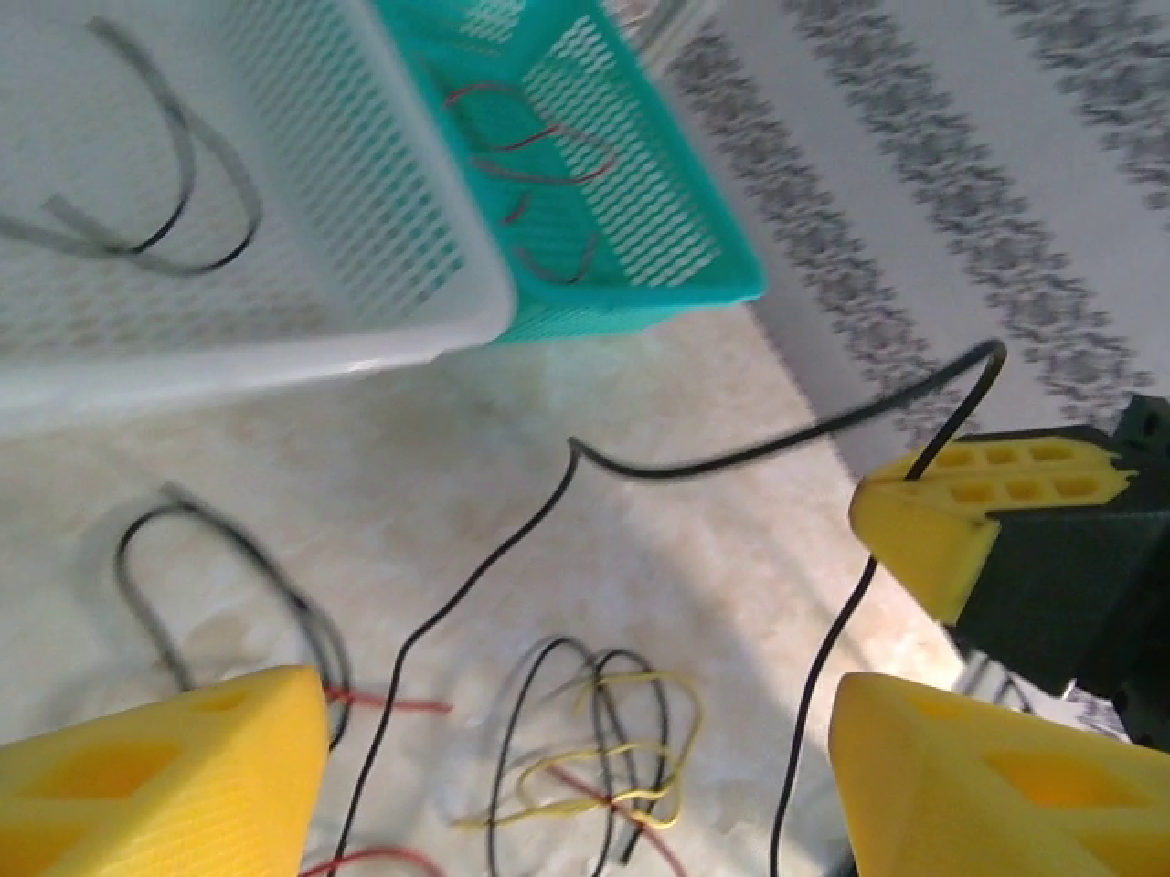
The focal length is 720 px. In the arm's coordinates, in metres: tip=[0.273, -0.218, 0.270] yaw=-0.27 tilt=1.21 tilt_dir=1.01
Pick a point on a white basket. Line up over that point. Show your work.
White basket: pixel (372, 269)
Going straight down, the gripper lands: below the picture
Error right in the picture ≈ 0.004 m
Error up in the picture ≈ 0.290 m
Picture right, in the arm's axes = (cos(yaw), sin(yaw)) = (cos(-0.27), sin(-0.27)) = (0.964, -0.267)
Picture up, in the arm's axes = (-sin(yaw), cos(yaw)) = (0.267, 0.964)
Move = error right × picture right + error up × picture up = 0.004 × (0.964, -0.267) + 0.290 × (0.267, 0.964) = (0.081, 0.278) m
New position = tip + move = (0.273, -0.218) + (0.081, 0.278) = (0.354, 0.060) m
Length of the move = √(0.081² + 0.278²) = 0.290 m
Lined up before the move (within 0.02 m)? 0.290 ≥ 0.02, so no
